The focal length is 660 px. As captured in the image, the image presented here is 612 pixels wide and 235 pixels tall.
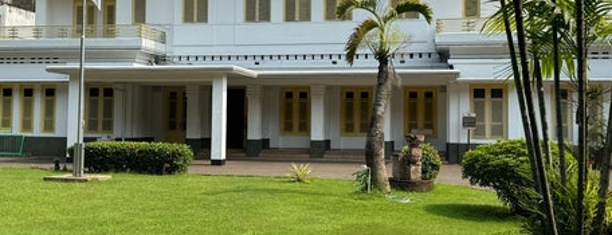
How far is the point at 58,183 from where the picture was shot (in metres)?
12.4

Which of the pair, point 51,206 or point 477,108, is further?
point 477,108

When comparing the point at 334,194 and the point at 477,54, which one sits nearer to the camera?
the point at 334,194

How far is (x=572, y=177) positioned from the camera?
4218 millimetres

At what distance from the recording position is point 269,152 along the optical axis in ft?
68.9

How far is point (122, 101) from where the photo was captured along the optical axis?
68.8ft

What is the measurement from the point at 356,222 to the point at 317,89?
11.7 metres

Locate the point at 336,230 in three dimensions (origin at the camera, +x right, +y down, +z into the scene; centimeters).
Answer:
(36, 132, 778)

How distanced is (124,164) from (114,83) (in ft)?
20.9

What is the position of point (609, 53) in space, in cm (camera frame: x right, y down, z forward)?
(828, -175, 1768)

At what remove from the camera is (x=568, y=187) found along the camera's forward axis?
3.98 m

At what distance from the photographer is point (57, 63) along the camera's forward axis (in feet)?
69.2

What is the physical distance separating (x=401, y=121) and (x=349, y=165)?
10.6ft

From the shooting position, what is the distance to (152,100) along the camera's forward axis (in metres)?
22.4

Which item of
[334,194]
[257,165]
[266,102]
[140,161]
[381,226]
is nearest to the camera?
[381,226]

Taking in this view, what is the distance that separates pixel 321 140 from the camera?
1981cm

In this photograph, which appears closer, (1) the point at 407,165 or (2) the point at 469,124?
(1) the point at 407,165

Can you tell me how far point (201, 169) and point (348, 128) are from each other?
6.30 m

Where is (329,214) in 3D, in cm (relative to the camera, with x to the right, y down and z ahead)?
(32, 130, 897)

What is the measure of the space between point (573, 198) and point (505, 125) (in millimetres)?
15360

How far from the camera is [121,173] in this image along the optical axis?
14594 mm

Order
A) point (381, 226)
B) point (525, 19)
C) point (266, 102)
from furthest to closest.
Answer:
point (266, 102) > point (381, 226) > point (525, 19)

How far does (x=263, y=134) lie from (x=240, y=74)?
376 cm
